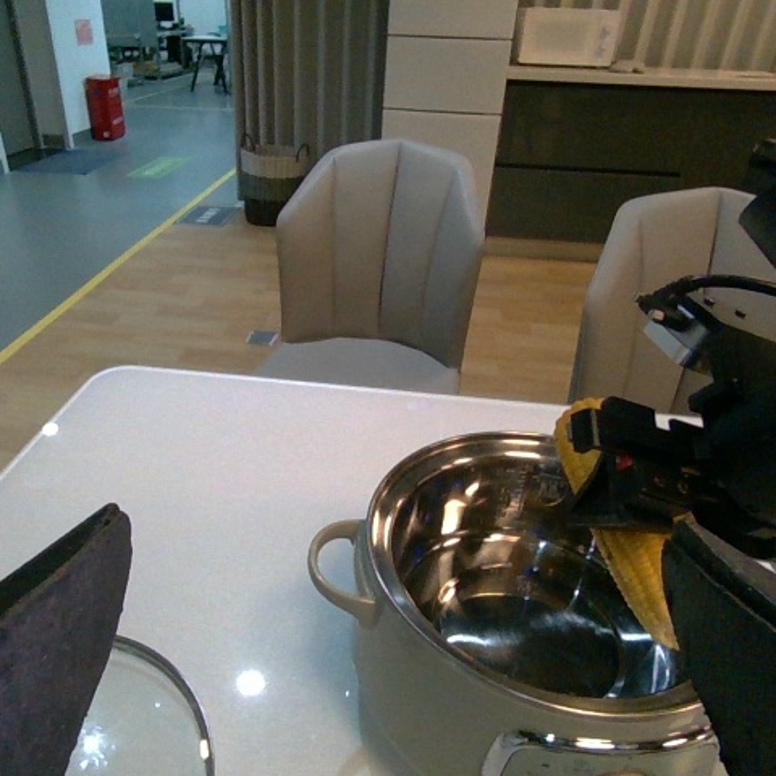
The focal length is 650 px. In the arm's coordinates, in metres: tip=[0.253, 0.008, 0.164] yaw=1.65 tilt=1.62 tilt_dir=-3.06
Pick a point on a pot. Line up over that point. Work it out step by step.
Pot: pixel (417, 712)
Going straight down, the gripper lands: below the image
Gap right in the image ≈ 0.043 m
Gap up in the image ≈ 0.162 m
Image right, in the arm's axes = (cos(yaw), sin(yaw)) = (cos(1.65), sin(1.65)) = (-0.079, 0.997)
Image up, in the arm's axes = (-sin(yaw), cos(yaw)) = (-0.997, -0.079)
Move = gap right × image right + gap up × image up = 0.043 × (-0.079, 0.997) + 0.162 × (-0.997, -0.079) = (-0.165, 0.030) m
Target = tip + move = (0.253, 0.008) + (-0.165, 0.030) = (0.088, 0.038) m
Distance to move = √((-0.165)² + 0.030²) = 0.168 m
Lined up to begin with (within 0.02 m)? 0.168 ≥ 0.02, so no
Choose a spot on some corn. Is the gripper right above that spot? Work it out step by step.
Corn: pixel (634, 573)
Going straight down, the gripper lands: below the image
Gap right in the image ≈ 0.130 m
Gap up in the image ≈ 0.144 m
Image right, in the arm's axes = (cos(yaw), sin(yaw)) = (cos(1.65), sin(1.65)) = (-0.079, 0.997)
Image up, in the arm's axes = (-sin(yaw), cos(yaw)) = (-0.997, -0.079)
Move = gap right × image right + gap up × image up = 0.130 × (-0.079, 0.997) + 0.144 × (-0.997, -0.079) = (-0.154, 0.118) m
Target = tip + move = (0.253, 0.008) + (-0.154, 0.118) = (0.099, 0.126) m
Distance to move = √((-0.154)² + 0.118²) = 0.194 m
Lined up (within 0.02 m)? 0.194 ≥ 0.02, so no
